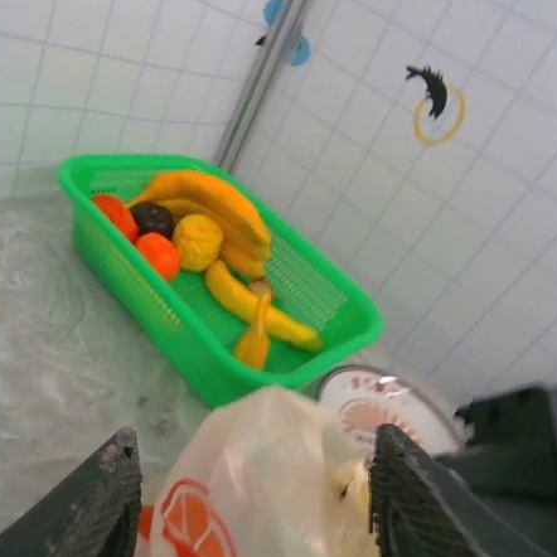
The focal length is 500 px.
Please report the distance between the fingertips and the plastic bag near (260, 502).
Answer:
89 millimeters.
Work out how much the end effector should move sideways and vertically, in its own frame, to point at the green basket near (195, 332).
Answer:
Left by 49 millimeters / down by 163 millimeters.
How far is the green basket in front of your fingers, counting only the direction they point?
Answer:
294 millimeters.
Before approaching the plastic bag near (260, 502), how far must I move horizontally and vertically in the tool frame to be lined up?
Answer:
Right by 2 millimeters / down by 75 millimeters.
